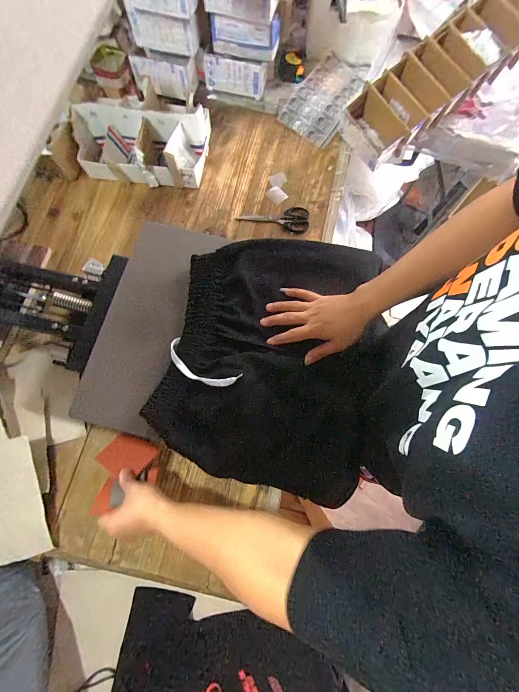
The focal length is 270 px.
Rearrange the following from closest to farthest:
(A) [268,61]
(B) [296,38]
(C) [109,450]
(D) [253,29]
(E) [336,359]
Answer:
(E) [336,359], (C) [109,450], (D) [253,29], (A) [268,61], (B) [296,38]

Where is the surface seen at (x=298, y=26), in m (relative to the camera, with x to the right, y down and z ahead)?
(0.131, -1.057, 0.887)

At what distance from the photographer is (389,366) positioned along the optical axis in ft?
1.345

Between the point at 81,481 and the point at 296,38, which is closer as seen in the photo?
the point at 81,481

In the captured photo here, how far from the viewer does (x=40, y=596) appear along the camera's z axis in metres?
0.527

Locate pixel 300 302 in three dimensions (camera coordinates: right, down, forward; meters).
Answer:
(0.071, -0.075, 0.466)

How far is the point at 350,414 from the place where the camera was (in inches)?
16.54

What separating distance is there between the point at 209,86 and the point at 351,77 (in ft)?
1.372

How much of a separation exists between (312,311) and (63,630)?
0.796m

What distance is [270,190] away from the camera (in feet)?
2.363

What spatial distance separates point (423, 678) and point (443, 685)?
7.9cm

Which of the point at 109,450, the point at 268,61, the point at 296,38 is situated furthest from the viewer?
the point at 296,38

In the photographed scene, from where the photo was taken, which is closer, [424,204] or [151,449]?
[151,449]

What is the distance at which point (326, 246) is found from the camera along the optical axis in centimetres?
50.7

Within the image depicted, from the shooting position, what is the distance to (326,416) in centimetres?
42.7

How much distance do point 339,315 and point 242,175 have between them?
546 mm

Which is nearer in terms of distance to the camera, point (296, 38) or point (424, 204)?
point (296, 38)

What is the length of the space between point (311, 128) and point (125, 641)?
131.6 centimetres

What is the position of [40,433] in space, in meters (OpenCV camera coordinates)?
(-0.434, 0.174, 0.531)

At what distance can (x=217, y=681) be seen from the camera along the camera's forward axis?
537mm

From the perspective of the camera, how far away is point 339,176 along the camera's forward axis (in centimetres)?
73.9

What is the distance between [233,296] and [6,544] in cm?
60.4

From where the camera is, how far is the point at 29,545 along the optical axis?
48.8cm
